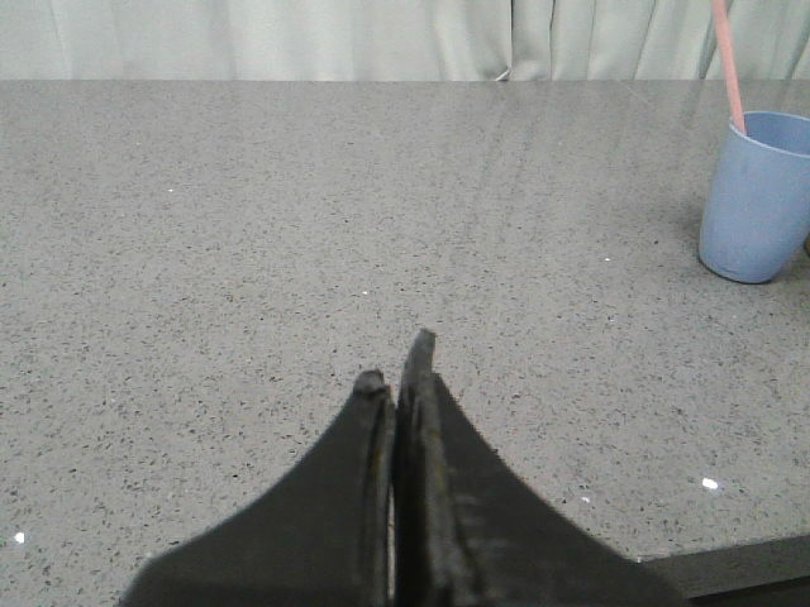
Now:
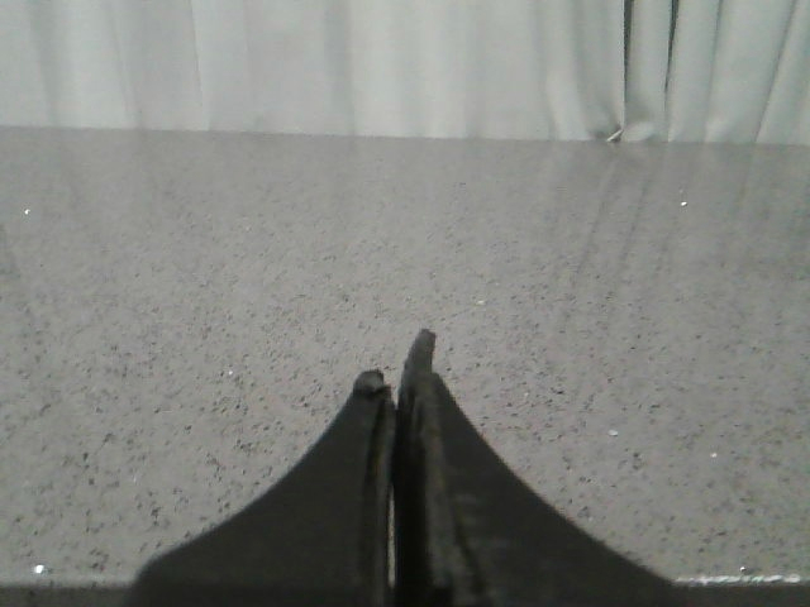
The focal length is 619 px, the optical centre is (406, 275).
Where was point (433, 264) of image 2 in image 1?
[320, 249]
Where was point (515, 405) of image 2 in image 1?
hidden
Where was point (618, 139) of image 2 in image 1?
[506, 79]
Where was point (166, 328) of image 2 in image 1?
[41, 351]
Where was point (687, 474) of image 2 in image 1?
[540, 468]
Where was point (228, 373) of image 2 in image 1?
[111, 402]
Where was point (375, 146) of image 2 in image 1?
[259, 94]
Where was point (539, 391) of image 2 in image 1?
hidden
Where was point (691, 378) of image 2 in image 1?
[552, 364]
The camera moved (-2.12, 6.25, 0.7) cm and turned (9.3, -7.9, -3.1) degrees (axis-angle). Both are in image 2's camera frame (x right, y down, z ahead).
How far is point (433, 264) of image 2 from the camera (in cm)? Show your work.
Same point in image 1: (320, 249)
Lens distortion: small
Corrected for the turn = (320, 249) rotated by (-9.3, 7.9, 3.1) degrees = (405, 347)
Shift in y = 347 − 264 = 83 px
Pixels from centre = 347 − 275 = 72 px
Depth = (focal length × move down − pixels from centre × move ahead) / shift = (619 × 6.25 − 72 × 0.7) / 83 = (3868.75 − 50.4) / 83 = 3818.35 / 83 = 46.0 cm
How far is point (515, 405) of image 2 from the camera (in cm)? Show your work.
Same point in image 1: hidden, so can't triangulate
Depth by eye ≈ 31.4 cm
